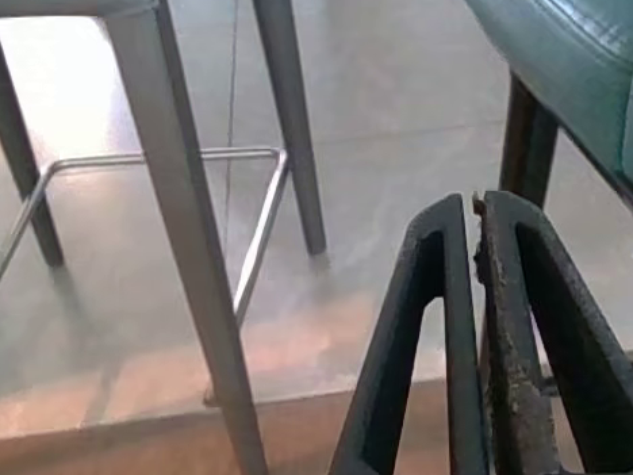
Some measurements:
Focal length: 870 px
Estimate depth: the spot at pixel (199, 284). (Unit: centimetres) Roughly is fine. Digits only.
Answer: 79
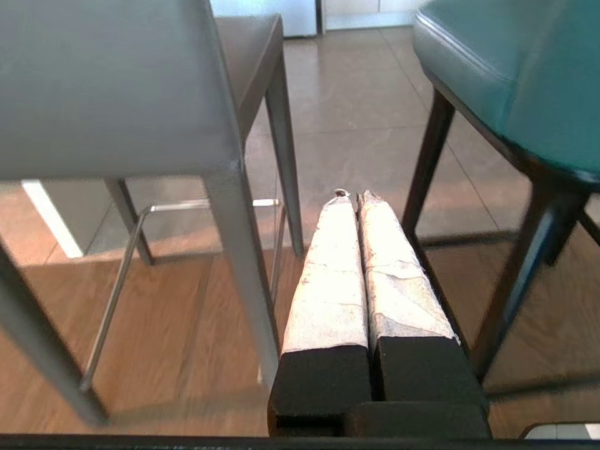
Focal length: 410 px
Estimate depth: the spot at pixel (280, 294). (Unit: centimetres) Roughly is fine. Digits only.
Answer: 97
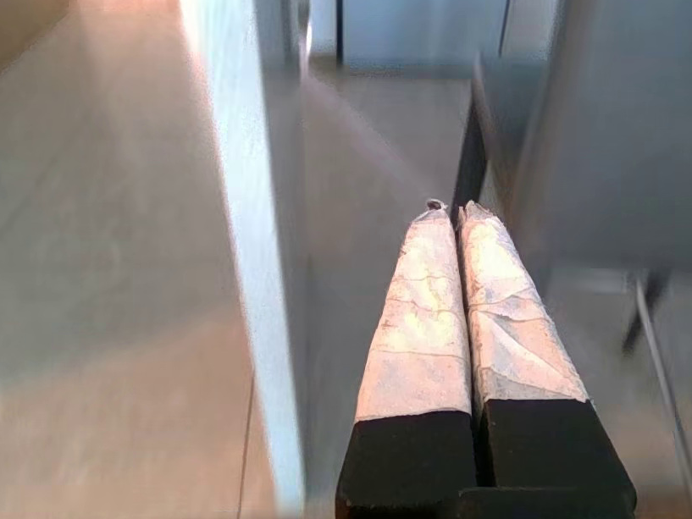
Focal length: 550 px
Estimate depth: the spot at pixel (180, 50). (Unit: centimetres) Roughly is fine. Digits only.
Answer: 226
